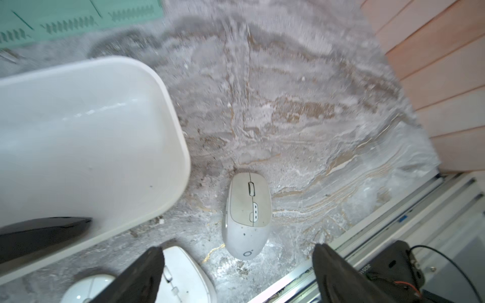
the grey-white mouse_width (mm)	61
